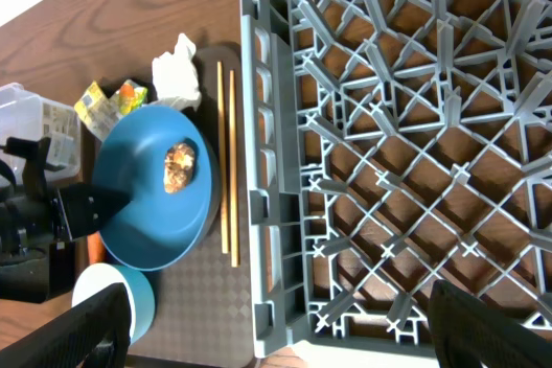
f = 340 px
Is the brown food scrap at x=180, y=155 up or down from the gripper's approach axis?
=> down
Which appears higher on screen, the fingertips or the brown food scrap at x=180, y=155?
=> the brown food scrap at x=180, y=155
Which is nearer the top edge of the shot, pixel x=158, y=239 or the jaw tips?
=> pixel x=158, y=239
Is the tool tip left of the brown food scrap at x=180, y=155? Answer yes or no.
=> no
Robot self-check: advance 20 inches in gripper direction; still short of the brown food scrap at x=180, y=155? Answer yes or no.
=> no
